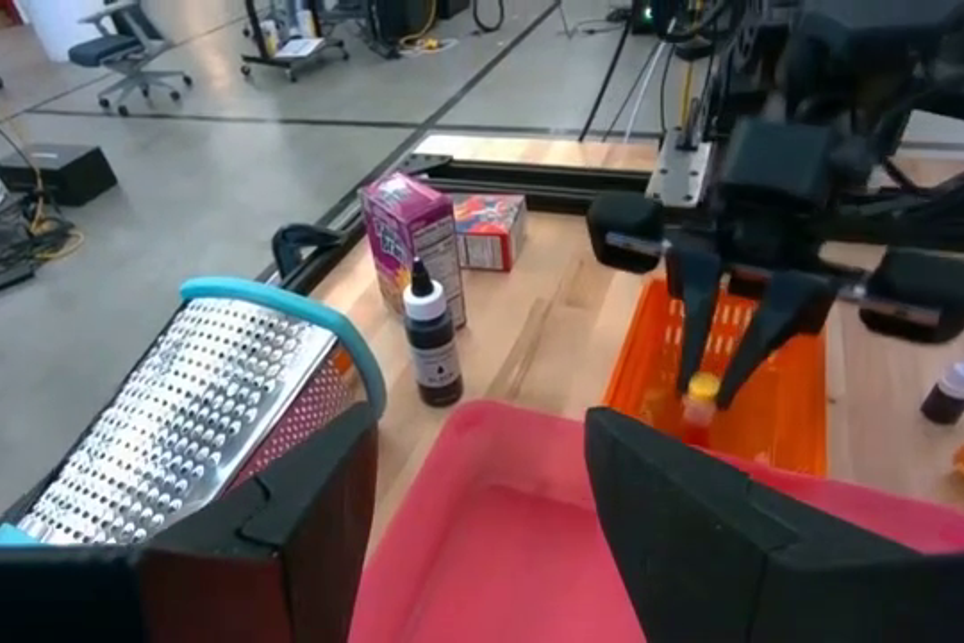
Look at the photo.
**Question:** Do you need to move left to be aligned with the small yellow-capped bottle at 702,397?
a. Yes
b. No
**Answer:** b. No

